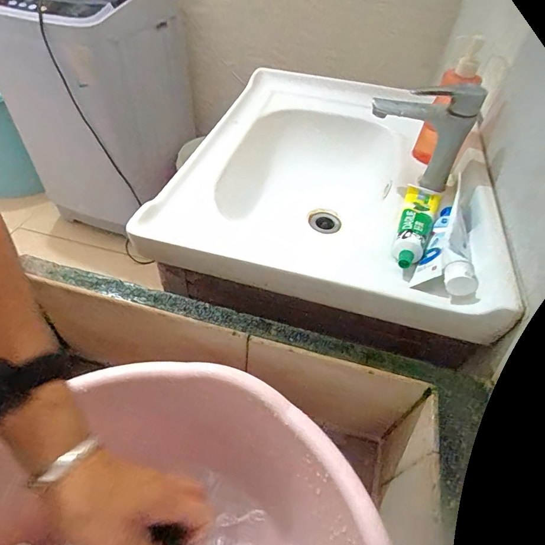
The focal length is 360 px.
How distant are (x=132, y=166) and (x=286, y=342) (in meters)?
1.048

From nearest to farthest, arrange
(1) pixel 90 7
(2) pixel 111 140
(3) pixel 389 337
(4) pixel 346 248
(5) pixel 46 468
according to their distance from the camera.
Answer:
(5) pixel 46 468, (3) pixel 389 337, (4) pixel 346 248, (1) pixel 90 7, (2) pixel 111 140

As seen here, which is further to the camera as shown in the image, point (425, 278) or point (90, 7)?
point (90, 7)

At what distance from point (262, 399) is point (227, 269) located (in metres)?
0.162

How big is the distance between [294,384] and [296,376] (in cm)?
2.2

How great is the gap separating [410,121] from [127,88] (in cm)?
83.1

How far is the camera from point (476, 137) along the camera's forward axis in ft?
2.084

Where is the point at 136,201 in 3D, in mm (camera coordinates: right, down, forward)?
(-471, -246, 1261)

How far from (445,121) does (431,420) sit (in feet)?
1.449

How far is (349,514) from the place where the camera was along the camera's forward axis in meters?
0.322

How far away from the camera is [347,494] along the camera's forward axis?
32.7 centimetres

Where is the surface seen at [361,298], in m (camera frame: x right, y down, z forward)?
(0.103, 0.030, 0.424)

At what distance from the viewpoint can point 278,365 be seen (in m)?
0.444

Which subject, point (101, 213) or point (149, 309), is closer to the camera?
point (149, 309)

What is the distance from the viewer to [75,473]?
0.255m

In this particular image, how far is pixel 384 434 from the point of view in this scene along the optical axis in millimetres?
502

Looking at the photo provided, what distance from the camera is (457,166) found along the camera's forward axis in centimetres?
64.5

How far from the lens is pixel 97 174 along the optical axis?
1.229m

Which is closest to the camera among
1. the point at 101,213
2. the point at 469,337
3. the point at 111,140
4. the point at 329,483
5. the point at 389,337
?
the point at 329,483

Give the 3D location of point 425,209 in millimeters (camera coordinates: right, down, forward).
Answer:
(236, -97, 564)

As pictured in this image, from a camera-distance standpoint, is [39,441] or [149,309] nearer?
[39,441]

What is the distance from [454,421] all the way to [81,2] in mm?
1191

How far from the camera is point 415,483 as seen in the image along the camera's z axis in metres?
0.389
